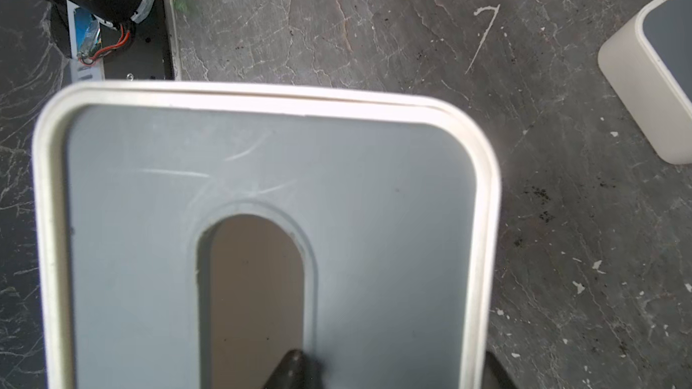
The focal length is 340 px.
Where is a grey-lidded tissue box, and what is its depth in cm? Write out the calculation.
Location: (267, 185)
Opposite edges: (40, 278), (492, 278)
Span in the image = 492 − 40 = 452 px
Physical span ≈ 11.9 cm
Distance from the camera = focal length × physical span / span in the image = 340 × 11.9 / 452 = 9.0 cm
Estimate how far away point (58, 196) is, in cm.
8.9
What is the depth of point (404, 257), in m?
0.082
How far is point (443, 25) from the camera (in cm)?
32.8
